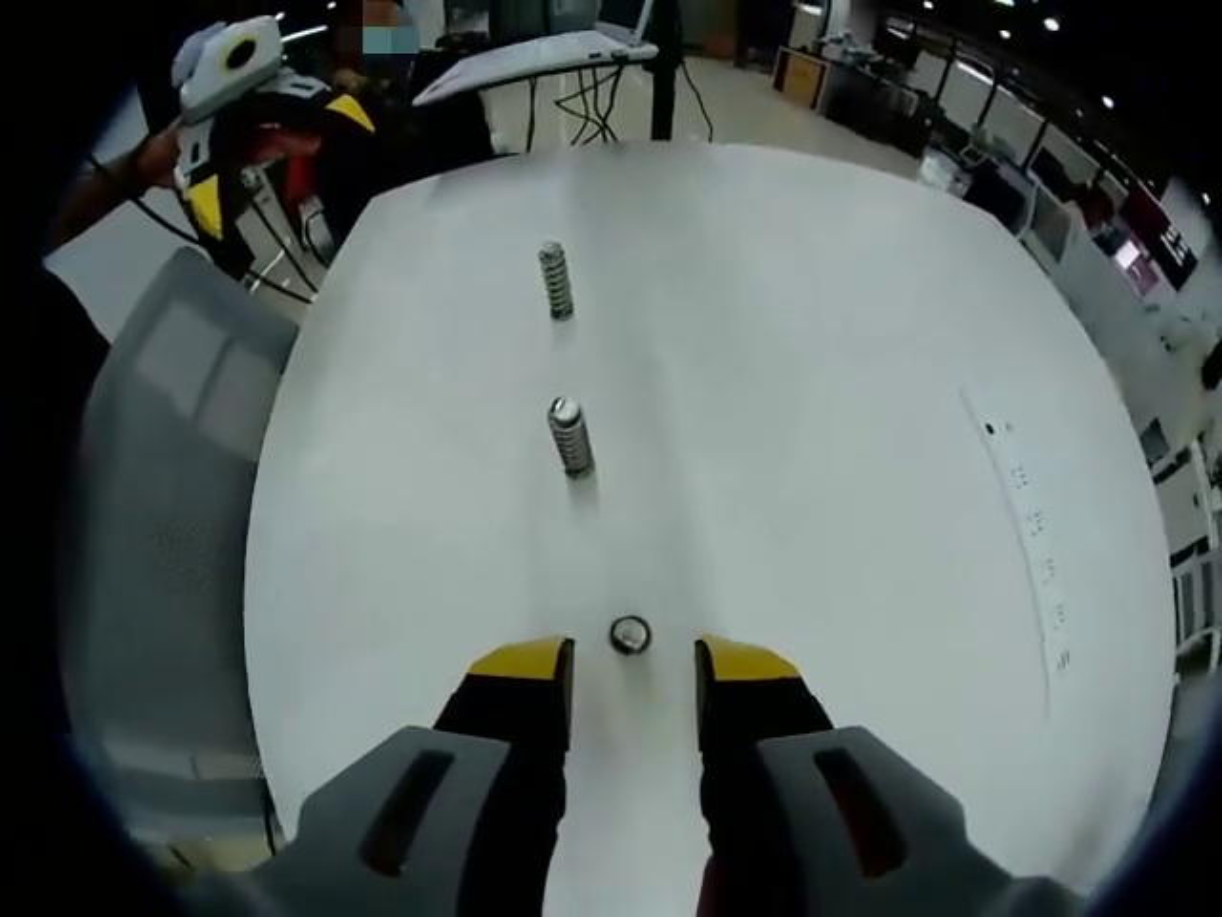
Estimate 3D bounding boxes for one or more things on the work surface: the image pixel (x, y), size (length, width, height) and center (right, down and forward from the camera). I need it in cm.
1. metal spring: [566, 419]; [1.4, 1.2, 5.8]; [-1.7, -0.7, 19.2] cm

